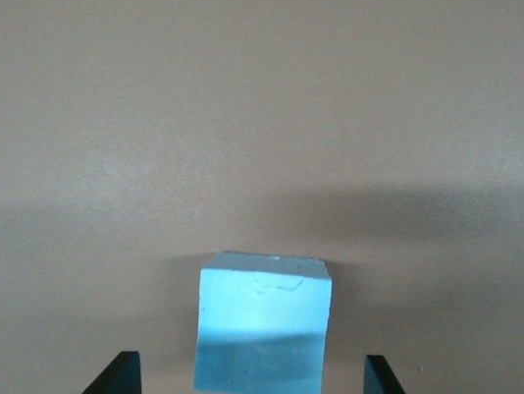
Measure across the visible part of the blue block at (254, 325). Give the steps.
Real size ≈ 5.7 cm
Opposite edges: (198, 320), (326, 332)
Apparent size = √((326 - 198)² + (332 - 320)²) = 129 px
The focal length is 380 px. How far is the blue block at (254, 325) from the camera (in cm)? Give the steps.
Depth = focal length × real size / apparent size = 380 × 5.7 / 129 = 16.8 cm
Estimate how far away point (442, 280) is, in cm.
23.0
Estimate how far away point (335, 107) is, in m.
0.223
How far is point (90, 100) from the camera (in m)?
0.225
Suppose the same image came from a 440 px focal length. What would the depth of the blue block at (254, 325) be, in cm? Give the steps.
Depth = focal length × real size / apparent size = 440 × 5.7 / 129 = 19.4 cm
